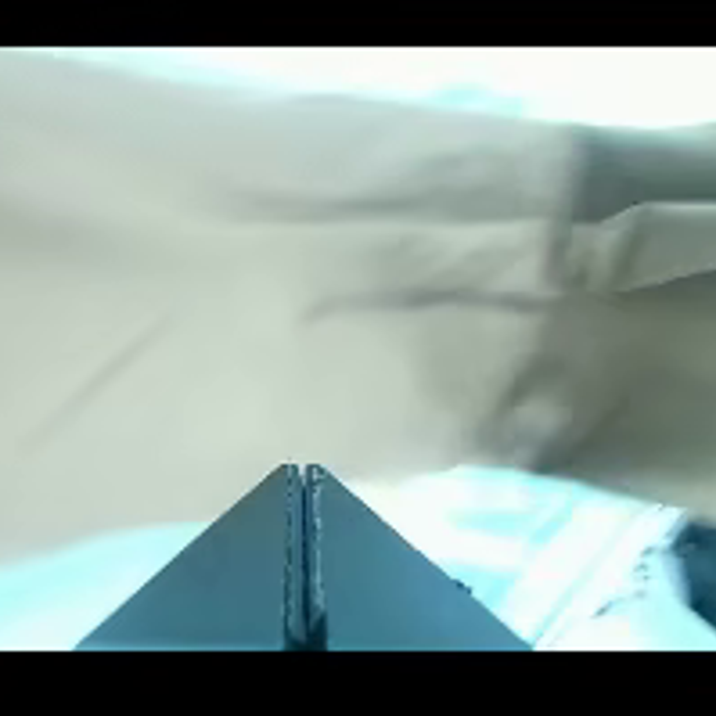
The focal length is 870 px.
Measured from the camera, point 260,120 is 12.1 in away.
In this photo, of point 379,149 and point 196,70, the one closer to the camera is point 196,70.
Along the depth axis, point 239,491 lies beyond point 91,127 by 2.7 in.
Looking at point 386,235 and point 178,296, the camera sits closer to point 178,296.
